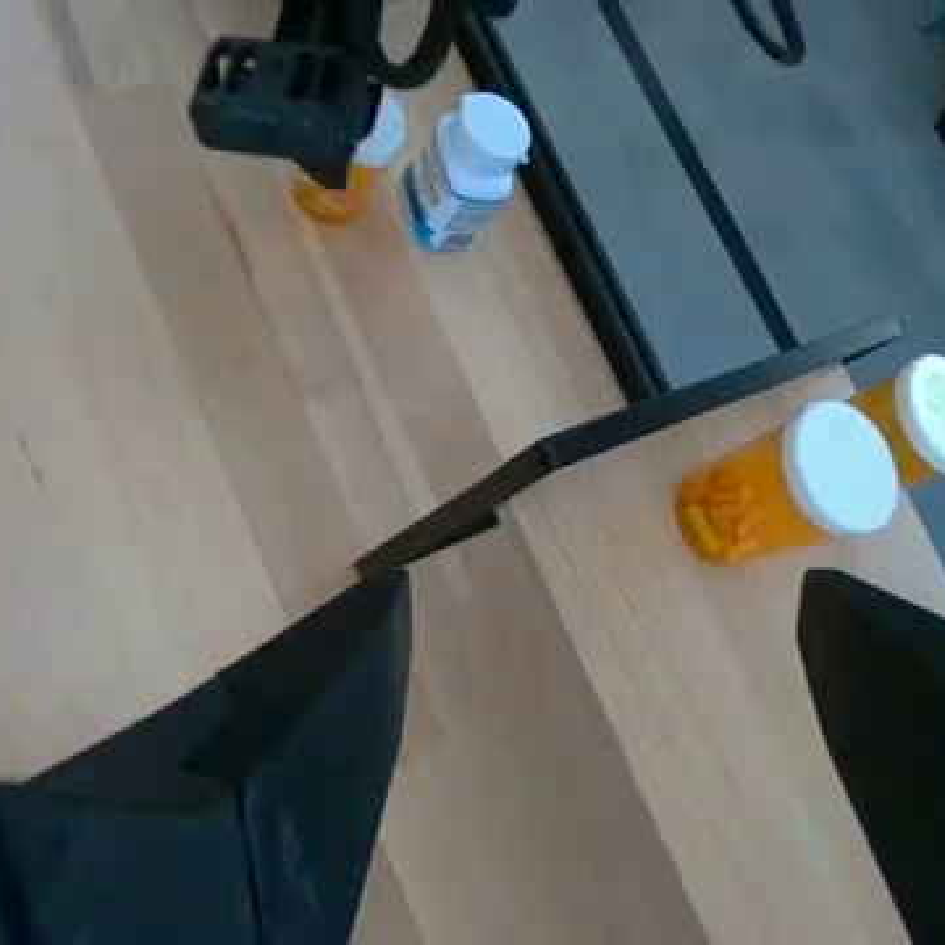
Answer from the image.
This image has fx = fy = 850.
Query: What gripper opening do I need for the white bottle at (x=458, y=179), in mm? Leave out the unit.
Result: 51
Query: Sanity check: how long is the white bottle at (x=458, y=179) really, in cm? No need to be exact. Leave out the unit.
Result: 9
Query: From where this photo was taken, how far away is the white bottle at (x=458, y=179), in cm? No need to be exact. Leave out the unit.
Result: 44
